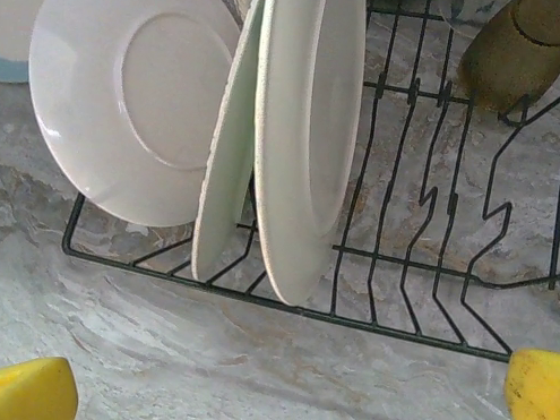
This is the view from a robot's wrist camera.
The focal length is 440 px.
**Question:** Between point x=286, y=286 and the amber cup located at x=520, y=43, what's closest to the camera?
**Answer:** Point x=286, y=286.

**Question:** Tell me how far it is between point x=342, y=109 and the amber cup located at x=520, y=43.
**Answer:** 0.134 m.

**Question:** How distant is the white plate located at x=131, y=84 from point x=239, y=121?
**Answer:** 0.140 m.

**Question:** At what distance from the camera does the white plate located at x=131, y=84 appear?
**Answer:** 0.285 m.

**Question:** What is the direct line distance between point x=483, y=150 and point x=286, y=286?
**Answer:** 0.259 m.

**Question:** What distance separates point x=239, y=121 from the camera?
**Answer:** 0.179 m.

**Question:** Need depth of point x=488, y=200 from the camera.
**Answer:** 0.351 m.

